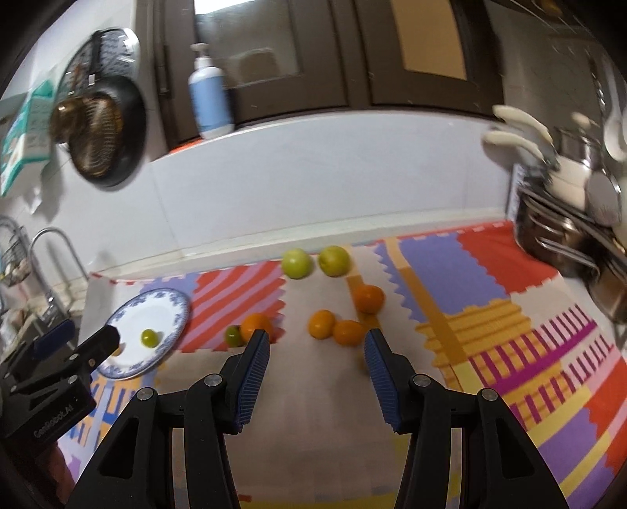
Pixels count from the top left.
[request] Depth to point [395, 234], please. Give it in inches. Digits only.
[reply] 16.9
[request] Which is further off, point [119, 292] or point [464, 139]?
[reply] point [119, 292]
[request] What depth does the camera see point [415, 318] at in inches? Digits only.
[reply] 11.5
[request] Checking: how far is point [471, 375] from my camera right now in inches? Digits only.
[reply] 8.1
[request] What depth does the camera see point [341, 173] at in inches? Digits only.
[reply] 14.8
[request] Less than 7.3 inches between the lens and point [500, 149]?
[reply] no
